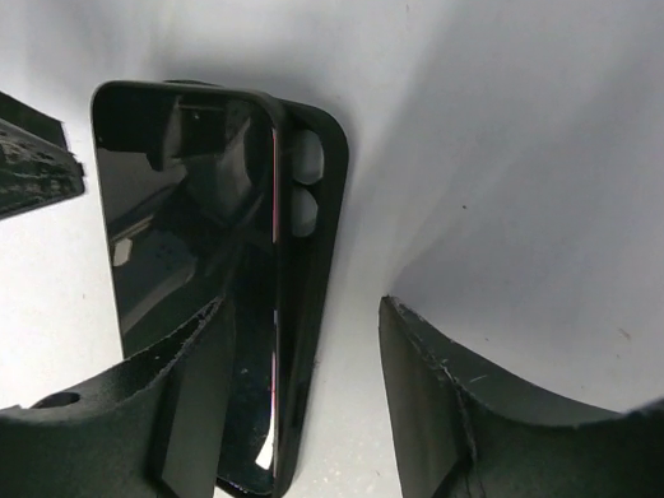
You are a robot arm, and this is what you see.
5.3 cm — is the spot at (572, 203) closer than that to the camera? (Y/N) N
30 cm — is the spot at (217, 186) closer than that to the camera? (Y/N) Y
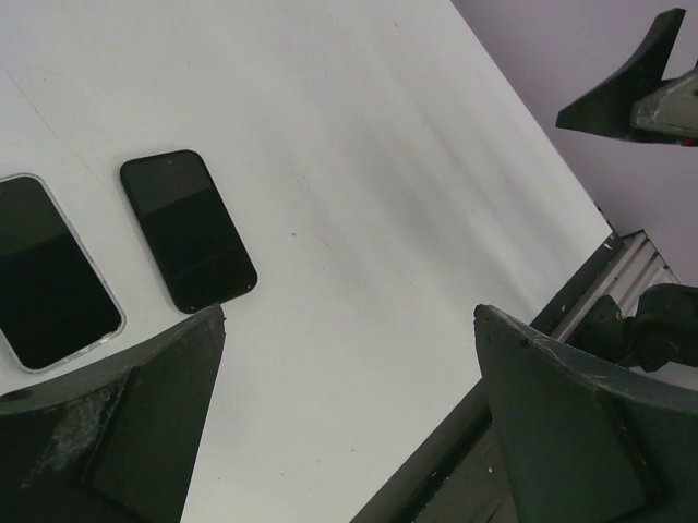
20 cm — is the spot at (678, 128) closer than that to the camera? (Y/N) N
14 cm — is the spot at (224, 440) closer than that to the camera? (Y/N) N
